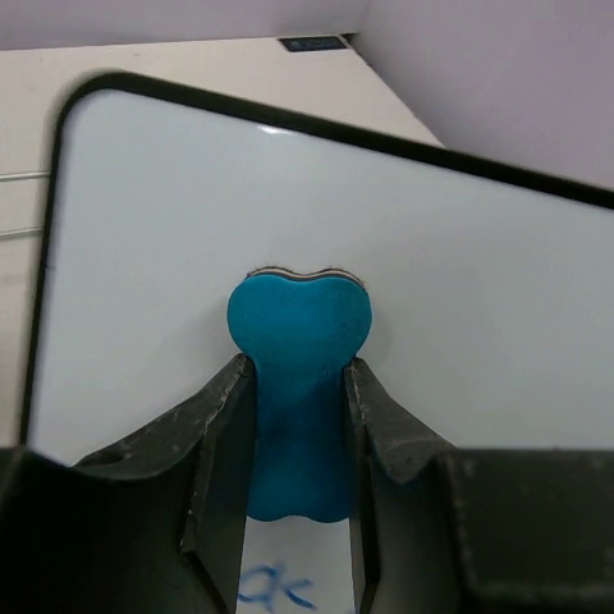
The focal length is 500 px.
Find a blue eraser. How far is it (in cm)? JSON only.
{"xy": [301, 326], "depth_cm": 13.2}
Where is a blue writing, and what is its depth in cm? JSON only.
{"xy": [273, 574], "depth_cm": 17.9}
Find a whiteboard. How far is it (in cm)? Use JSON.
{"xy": [554, 312], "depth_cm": 15.0}
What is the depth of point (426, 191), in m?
0.14
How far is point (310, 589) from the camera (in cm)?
18.0
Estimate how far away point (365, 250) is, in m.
0.15
